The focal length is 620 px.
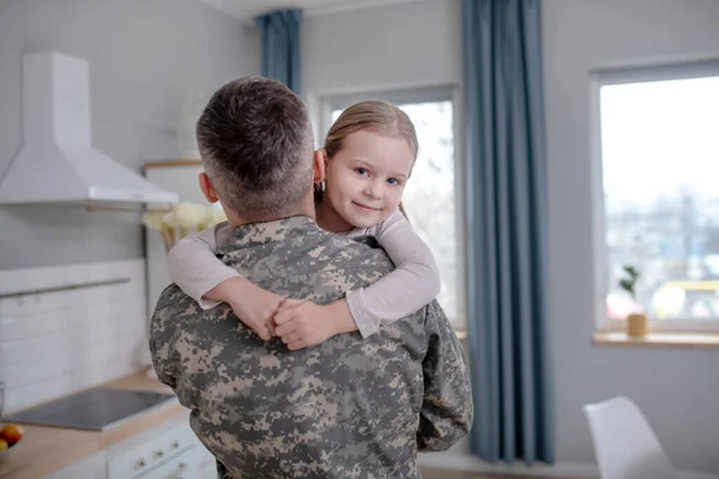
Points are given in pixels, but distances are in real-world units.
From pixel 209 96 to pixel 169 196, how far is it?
1.12 metres

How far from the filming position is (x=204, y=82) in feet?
12.5

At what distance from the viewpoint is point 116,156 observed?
3016 millimetres

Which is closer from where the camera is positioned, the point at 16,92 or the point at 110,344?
the point at 16,92

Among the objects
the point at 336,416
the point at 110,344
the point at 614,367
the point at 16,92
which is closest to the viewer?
the point at 336,416

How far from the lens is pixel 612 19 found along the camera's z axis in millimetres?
3484

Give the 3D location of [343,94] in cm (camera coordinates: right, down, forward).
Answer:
(-11, -97, 412)

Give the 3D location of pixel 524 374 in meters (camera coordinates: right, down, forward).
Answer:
(0.94, 0.77, 3.55)

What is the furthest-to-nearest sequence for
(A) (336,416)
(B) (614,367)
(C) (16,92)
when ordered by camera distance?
(B) (614,367) > (C) (16,92) > (A) (336,416)

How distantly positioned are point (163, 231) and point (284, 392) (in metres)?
2.25

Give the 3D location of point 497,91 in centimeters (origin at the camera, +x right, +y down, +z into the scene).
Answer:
(80, -85, 357)

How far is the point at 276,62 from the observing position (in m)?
4.10

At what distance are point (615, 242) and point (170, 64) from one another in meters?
2.78

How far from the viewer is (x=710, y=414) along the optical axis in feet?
11.2

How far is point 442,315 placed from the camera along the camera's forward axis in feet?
3.44

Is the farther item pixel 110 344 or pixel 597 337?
pixel 597 337

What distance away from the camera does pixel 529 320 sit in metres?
3.55

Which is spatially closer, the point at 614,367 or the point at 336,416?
the point at 336,416

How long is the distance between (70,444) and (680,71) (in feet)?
11.6

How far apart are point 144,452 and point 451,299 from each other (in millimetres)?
2260

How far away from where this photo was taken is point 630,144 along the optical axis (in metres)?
3.68

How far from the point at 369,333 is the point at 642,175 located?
3243 millimetres

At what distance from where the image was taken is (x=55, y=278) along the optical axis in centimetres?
263
